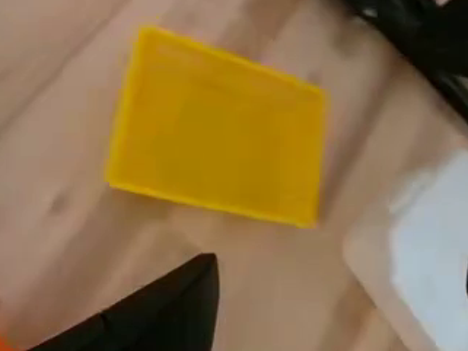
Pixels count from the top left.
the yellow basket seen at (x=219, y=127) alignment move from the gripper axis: left: 79 mm, down: 28 mm
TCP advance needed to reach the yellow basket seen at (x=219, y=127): 295 mm
